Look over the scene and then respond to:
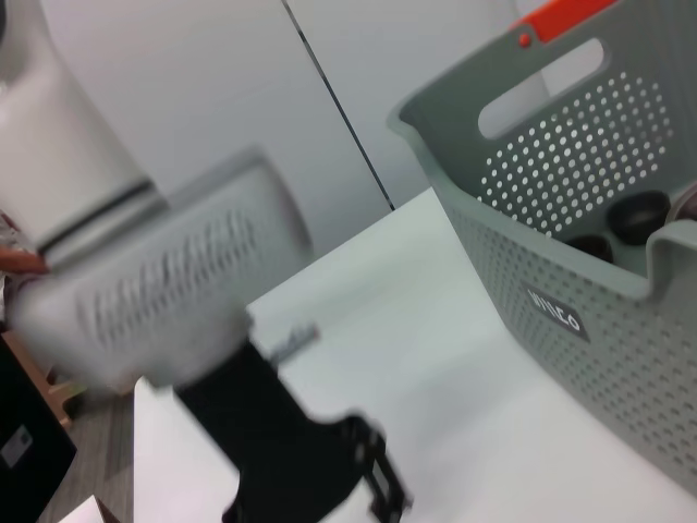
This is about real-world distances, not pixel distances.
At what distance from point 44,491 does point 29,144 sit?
29.01 inches

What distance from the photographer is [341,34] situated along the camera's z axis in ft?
2.458

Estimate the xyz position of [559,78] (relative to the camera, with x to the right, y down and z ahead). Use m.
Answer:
(0.239, -0.219, 0.779)

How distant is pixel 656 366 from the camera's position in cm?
27.5

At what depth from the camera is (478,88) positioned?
1.556 feet

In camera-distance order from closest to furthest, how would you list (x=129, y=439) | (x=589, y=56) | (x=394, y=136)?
(x=589, y=56), (x=394, y=136), (x=129, y=439)

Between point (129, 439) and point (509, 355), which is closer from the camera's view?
point (509, 355)

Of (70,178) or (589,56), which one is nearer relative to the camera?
(70,178)

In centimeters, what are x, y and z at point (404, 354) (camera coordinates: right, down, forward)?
(4.1, 7.4, 55.2)

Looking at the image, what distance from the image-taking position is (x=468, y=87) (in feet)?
1.549

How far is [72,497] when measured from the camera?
2000 millimetres

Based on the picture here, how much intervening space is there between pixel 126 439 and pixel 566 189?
1.923m

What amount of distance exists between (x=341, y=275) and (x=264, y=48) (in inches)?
10.47

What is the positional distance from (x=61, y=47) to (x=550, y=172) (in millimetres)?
510

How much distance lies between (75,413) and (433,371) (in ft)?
7.485

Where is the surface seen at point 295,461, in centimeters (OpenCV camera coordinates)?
(-2.9, 9.6, 32.6)

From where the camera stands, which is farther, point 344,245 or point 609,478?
point 344,245

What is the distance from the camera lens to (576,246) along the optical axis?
1.715 feet

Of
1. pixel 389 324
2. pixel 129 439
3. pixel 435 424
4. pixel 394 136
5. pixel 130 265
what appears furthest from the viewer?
pixel 129 439

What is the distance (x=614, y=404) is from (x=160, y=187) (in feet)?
1.891

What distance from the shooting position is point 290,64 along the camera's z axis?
75.0 centimetres

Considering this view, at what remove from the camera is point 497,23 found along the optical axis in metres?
0.781

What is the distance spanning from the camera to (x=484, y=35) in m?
0.783
